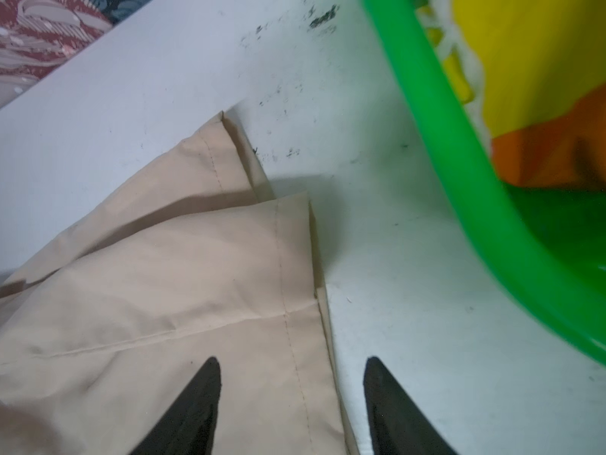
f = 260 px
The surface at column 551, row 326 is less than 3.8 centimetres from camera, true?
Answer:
no
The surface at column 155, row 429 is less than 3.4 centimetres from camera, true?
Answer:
no
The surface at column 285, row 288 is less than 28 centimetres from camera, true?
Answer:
yes
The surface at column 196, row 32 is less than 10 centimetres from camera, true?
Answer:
no
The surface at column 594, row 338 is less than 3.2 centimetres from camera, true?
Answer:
no
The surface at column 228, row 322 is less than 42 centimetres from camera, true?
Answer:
yes
